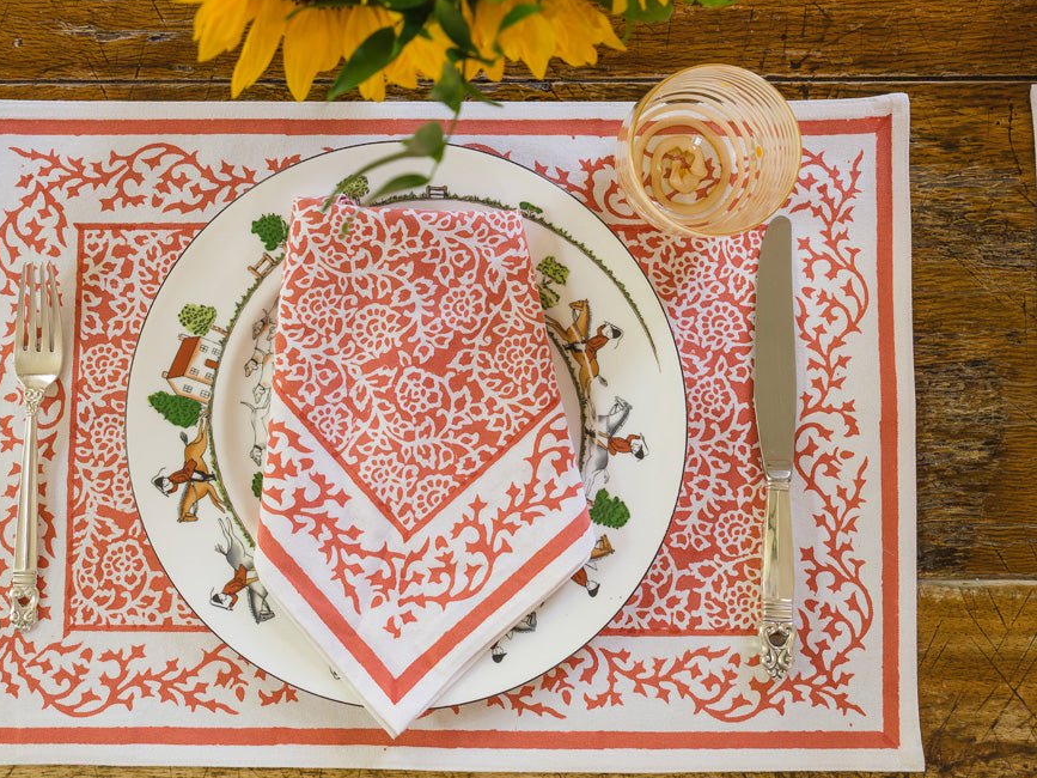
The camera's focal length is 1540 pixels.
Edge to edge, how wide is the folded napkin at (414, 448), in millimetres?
Roughly 141 millimetres.

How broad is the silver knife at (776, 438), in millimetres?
Maybe 17 millimetres.

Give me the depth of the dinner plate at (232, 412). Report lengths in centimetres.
The dinner plate at (232, 412) sits about 74 centimetres away.

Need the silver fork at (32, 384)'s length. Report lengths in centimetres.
Approximately 18 centimetres.

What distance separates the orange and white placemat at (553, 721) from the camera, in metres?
Close to 0.75 metres.

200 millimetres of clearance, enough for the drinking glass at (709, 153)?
yes

